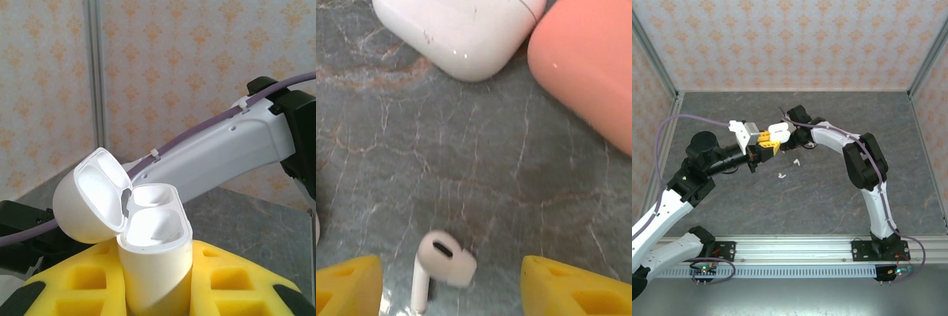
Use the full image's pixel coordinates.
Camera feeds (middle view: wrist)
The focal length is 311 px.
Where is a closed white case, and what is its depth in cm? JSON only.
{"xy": [463, 9], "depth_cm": 10.1}
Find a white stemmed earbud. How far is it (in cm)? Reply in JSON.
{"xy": [443, 263], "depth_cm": 10.7}
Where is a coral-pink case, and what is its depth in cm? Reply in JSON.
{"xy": [625, 60], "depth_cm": 8.5}
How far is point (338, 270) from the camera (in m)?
0.080
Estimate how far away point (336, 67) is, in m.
0.137
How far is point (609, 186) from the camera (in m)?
0.103
